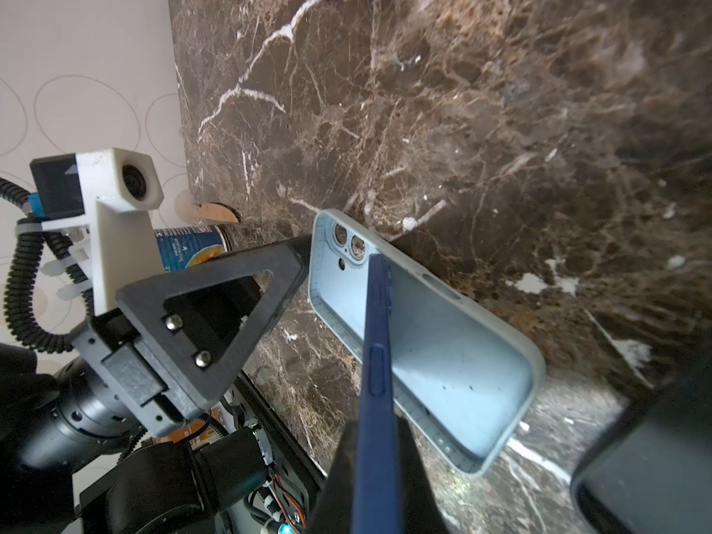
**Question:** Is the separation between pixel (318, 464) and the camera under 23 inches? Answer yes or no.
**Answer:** yes

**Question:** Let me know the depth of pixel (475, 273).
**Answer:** around 5.0 inches

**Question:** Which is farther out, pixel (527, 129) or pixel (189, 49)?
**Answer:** pixel (189, 49)

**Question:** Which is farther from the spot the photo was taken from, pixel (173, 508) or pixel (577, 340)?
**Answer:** pixel (173, 508)

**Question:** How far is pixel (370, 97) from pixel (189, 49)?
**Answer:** around 13.2 inches

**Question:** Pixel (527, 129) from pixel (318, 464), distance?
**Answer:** around 11.7 inches

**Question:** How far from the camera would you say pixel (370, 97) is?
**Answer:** around 6.3 inches

